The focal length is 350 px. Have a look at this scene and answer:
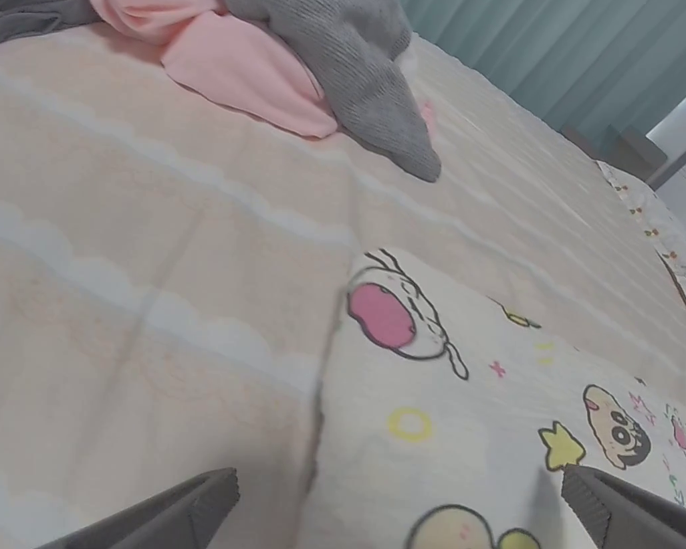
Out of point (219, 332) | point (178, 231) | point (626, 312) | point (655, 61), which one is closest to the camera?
point (219, 332)

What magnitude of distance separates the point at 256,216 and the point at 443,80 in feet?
1.988

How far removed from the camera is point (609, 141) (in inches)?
53.38

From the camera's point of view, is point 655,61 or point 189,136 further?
point 655,61

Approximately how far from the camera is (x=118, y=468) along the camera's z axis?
0.081 meters

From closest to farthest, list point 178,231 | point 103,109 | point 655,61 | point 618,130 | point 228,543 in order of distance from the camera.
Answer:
point 228,543 < point 178,231 < point 103,109 < point 655,61 < point 618,130

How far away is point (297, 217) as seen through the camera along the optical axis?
0.590 ft

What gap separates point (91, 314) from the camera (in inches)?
4.20

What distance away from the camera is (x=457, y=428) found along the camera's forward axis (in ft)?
0.291

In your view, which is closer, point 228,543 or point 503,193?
point 228,543

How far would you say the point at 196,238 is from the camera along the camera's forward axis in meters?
0.145

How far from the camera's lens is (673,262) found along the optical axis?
622 mm

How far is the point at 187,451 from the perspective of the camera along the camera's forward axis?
93mm

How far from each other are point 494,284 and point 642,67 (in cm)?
175.8

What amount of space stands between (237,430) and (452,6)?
1515 mm

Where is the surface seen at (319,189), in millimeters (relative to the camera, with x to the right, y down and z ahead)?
(-14, -50, 203)

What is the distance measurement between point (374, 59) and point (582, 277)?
28.4 centimetres

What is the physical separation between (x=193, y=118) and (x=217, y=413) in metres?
0.176

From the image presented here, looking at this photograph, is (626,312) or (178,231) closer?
(178,231)

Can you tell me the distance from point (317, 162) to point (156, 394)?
0.553 ft

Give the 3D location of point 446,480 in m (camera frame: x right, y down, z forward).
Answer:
(0.025, 0.052, 0.076)

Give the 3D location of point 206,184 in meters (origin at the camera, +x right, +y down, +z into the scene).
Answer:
(-0.068, -0.044, 0.168)

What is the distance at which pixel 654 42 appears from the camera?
3.189 ft
